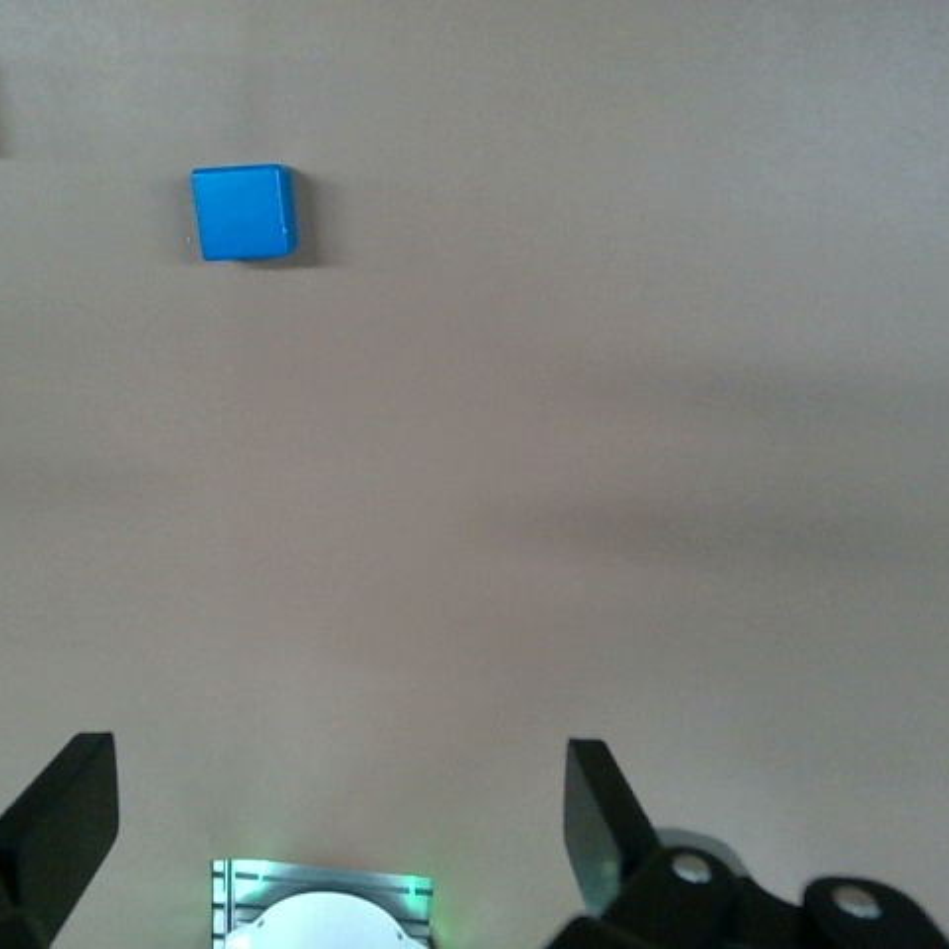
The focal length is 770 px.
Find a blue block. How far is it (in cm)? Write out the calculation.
Position in the image: (244, 202)
Edge pixels: (199, 217), (293, 207)
Apparent size = sqrt((293 - 199)^2 + (217 - 207)^2) = 95 px
Actual size ≈ 5.3 cm
Depth = focal length * actual size / apparent size = 770 * 5.3 / 95 = 43.0 cm
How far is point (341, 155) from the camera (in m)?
0.458
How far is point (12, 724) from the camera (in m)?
0.619
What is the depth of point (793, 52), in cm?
43.2
